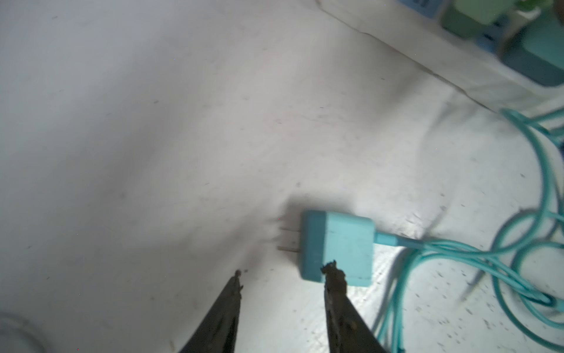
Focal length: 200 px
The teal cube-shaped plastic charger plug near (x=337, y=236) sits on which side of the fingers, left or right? right
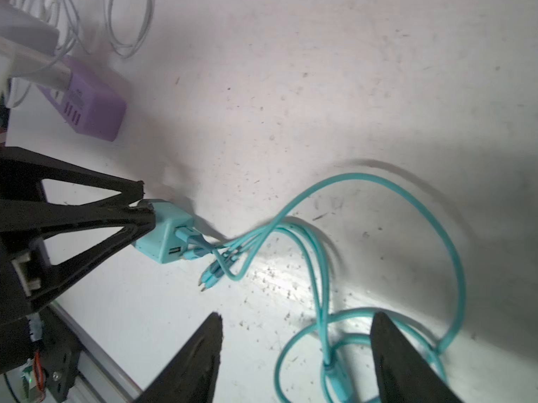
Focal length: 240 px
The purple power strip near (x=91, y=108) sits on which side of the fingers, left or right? left
